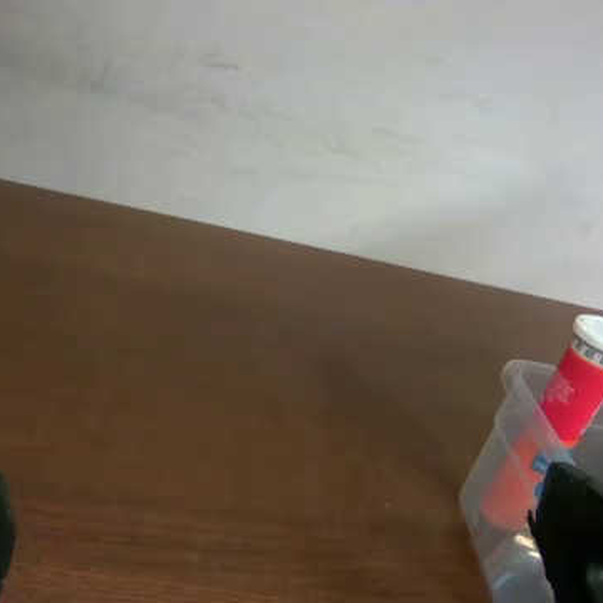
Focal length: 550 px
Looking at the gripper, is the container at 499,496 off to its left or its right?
right
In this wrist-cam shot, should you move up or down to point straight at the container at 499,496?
down
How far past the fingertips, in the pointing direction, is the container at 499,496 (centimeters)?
about 14.5 centimeters
